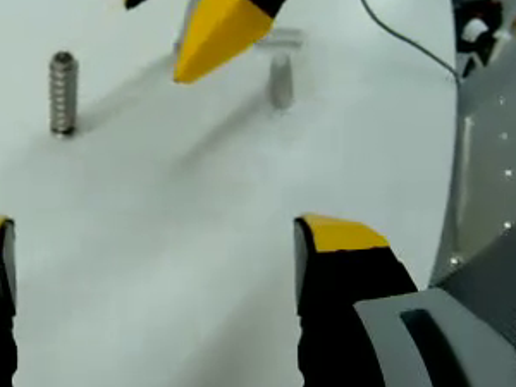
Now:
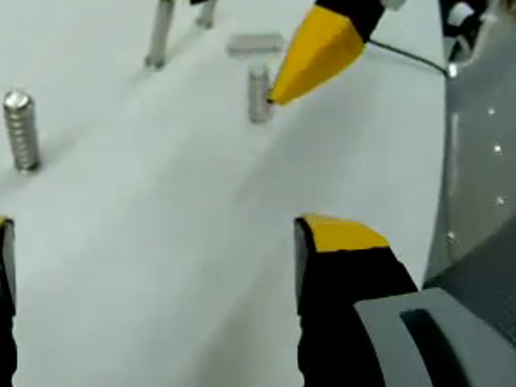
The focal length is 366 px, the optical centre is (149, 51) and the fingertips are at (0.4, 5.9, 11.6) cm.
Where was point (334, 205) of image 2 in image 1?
[345, 200]
